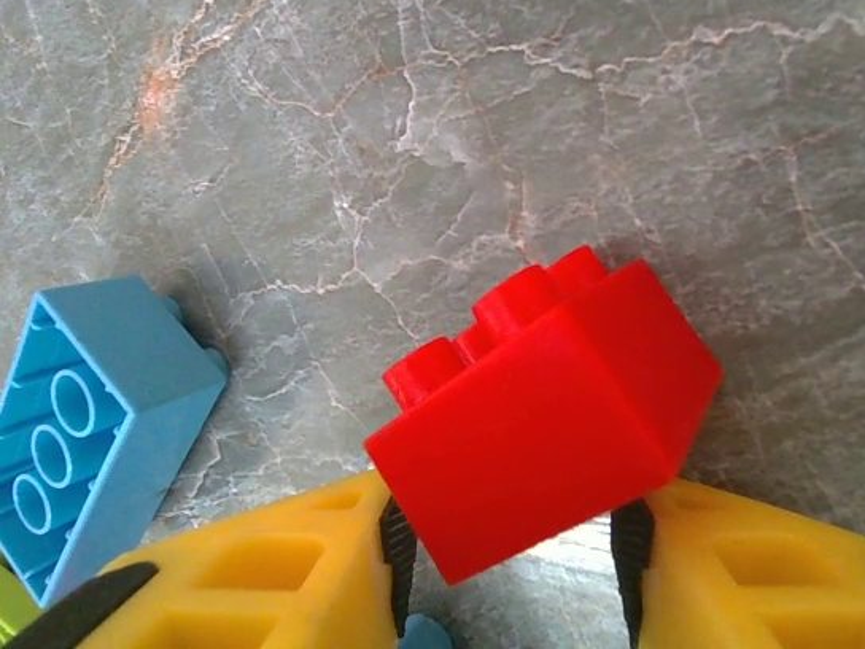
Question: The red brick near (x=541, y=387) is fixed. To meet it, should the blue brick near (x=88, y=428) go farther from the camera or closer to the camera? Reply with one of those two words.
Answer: closer

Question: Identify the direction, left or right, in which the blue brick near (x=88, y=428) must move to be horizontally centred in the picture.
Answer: right

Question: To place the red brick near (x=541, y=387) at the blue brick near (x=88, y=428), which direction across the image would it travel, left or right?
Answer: left

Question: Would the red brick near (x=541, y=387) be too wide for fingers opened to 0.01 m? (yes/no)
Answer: yes

